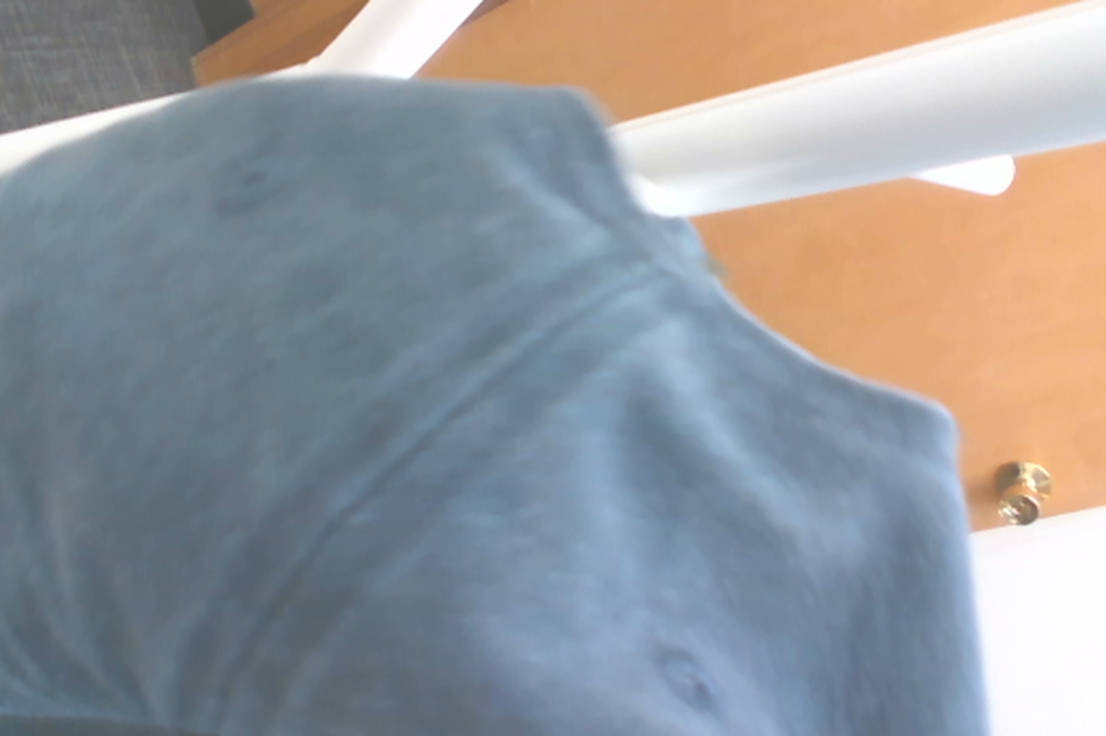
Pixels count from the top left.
To fit around the brass knob near column 1021, row 483, the fingers should spread 5 cm.
As the crow flies, the brass knob near column 1021, row 483 to the wooden door near column 844, row 300 is 24 cm.
The brass knob near column 1021, row 483 appears at a camera distance of 125 cm.
